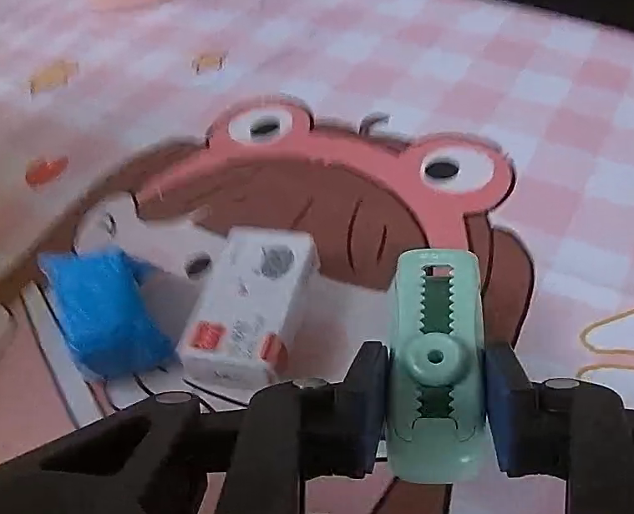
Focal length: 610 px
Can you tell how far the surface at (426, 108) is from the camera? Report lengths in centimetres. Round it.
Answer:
Roughly 27 centimetres from the viewpoint.
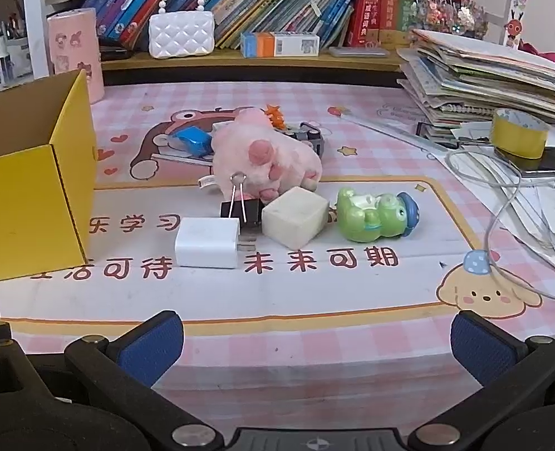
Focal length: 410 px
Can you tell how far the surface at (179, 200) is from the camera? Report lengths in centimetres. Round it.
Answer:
Roughly 42 centimetres from the viewpoint.
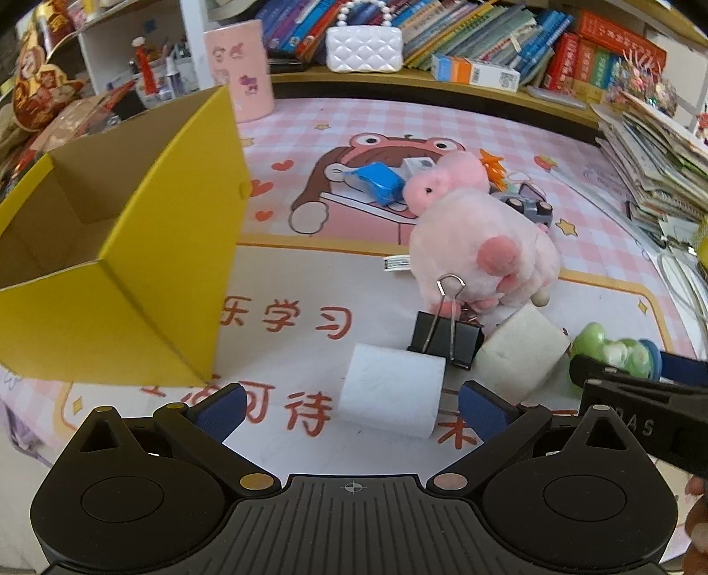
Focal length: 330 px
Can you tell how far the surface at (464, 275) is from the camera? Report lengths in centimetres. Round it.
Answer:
Roughly 18 centimetres from the viewpoint.
